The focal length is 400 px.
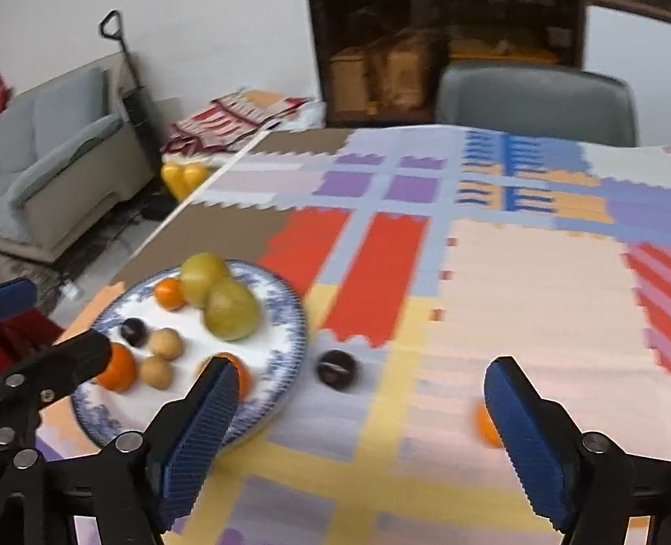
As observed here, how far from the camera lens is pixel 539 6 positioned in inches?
37.17

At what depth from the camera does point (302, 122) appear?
4.266 ft

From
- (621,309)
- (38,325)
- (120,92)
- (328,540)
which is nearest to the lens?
(328,540)

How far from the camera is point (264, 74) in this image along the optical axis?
1593mm

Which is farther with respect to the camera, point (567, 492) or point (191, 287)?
point (191, 287)

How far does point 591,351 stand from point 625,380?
38mm

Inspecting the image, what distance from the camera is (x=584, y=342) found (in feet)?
0.877

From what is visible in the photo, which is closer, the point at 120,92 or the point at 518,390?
the point at 518,390

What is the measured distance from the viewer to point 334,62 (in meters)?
1.228

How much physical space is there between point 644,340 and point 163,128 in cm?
208.7

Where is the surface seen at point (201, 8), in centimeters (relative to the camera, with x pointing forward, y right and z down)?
(143.9, -63.1, -118.0)

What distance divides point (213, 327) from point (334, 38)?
122.8cm

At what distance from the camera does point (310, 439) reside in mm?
249

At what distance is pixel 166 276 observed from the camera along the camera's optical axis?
15.14 inches

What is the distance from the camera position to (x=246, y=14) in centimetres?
141.6

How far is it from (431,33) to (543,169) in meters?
0.911

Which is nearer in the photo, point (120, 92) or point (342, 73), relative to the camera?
point (342, 73)

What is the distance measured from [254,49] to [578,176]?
153.1 cm

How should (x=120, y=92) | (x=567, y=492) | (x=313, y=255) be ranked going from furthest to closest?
(x=120, y=92)
(x=313, y=255)
(x=567, y=492)

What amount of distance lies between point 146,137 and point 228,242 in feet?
5.512

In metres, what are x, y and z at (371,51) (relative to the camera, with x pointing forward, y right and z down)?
(1.210, 0.113, -0.756)

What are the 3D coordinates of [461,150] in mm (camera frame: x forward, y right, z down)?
(541, 183, -177)

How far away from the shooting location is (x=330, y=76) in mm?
1253
